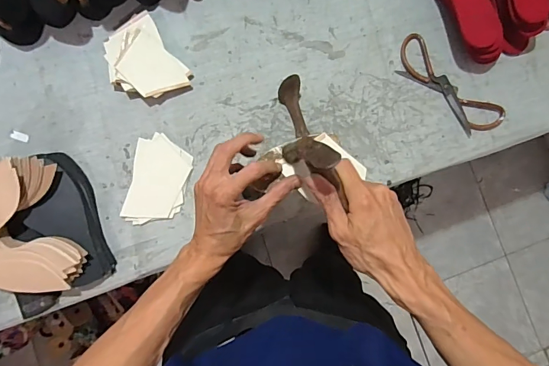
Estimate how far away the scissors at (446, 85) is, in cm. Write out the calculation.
Edges: (401, 44), (497, 127)
Physical size across the line of sight ≈ 22.1 cm
Size in the image = √((497 − 401)² + (127 − 44)²) = 127 px
Focal length ≈ 400 px
Depth = focal length × physical size / size in the image = 400 × 22.1 / 127 = 69.6 cm
